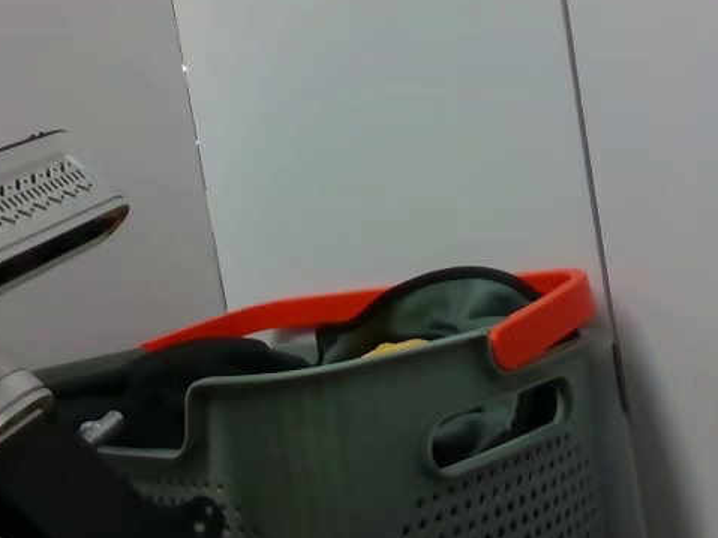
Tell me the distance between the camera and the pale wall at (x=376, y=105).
68.0 centimetres
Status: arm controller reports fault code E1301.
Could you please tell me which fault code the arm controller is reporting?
The arm controller is reporting fault code E1301.
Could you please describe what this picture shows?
A grey-green perforated basket with a bright orange-red handle holds dark and greenish fabric in front of pale panels, with parts of a gripper visible at the left edge.
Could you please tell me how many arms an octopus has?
An octopus has eight arms.
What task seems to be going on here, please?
It looks like a gripper is handling fabric items in a laundry-style basket.
